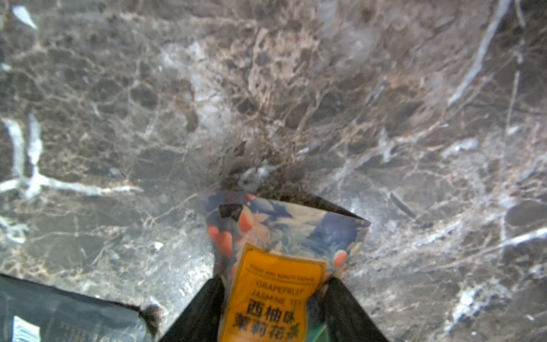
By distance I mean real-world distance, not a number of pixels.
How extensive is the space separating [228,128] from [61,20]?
2.77 inches

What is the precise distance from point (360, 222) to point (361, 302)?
4.3cm

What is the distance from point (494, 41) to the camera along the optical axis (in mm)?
73

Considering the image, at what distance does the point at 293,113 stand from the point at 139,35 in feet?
0.212

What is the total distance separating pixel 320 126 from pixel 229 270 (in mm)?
66

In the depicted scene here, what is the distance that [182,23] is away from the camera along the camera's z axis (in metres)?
0.072

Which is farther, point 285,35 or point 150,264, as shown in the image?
point 150,264

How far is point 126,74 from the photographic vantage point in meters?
0.076

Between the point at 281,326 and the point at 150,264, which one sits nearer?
the point at 281,326

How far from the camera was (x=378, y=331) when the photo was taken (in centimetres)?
6.1

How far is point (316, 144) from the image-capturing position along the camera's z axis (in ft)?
0.268

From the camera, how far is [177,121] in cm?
8.0

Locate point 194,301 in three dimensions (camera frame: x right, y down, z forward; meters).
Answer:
(-0.029, 0.045, 0.074)

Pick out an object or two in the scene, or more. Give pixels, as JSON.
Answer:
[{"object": "glossy grapefruit jasmine tea bag", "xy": [281, 237]}]

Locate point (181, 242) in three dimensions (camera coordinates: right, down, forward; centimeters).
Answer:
(-4.3, 3.0, 9.2)

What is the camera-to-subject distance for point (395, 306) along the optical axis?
0.327 feet

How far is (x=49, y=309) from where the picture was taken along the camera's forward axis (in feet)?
0.318
